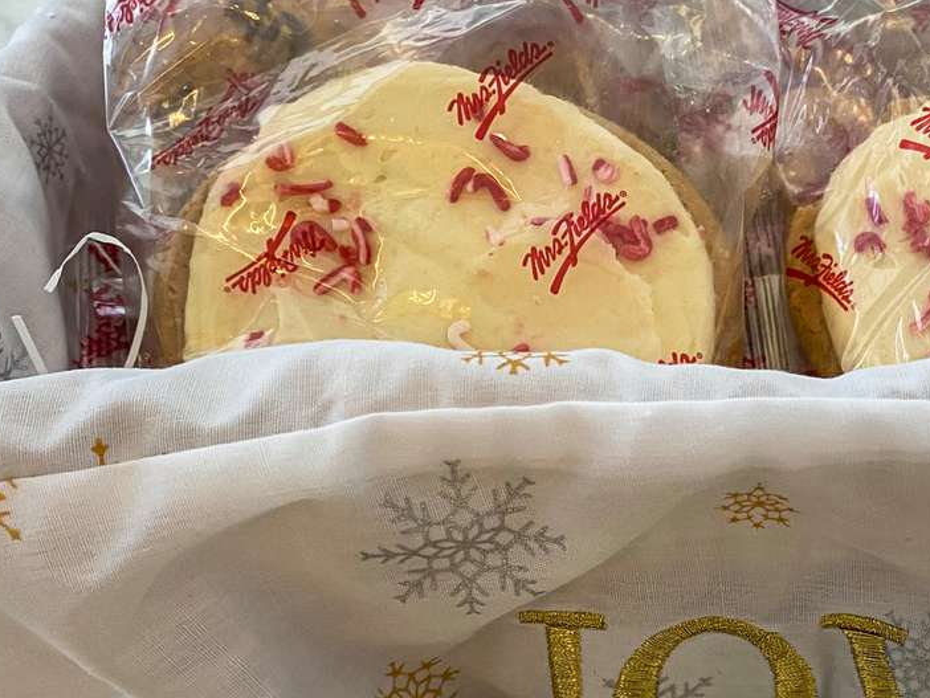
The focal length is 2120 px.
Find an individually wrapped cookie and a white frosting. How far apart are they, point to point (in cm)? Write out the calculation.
Individually wrapped cookie: at (453, 103), depth ≈ 32.4 cm
White frosting: at (445, 235), depth ≈ 31.5 cm
Offset across the image ≈ 2.1 cm
Depth offset = 32.4 − 31.5 = 0.9 cm
Distance = √(offset across the image² + depth offset²) = √(2.1² + 0.9²) = 2.3 cm
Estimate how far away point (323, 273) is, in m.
0.312
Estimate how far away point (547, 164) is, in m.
0.321
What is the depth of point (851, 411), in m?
0.260
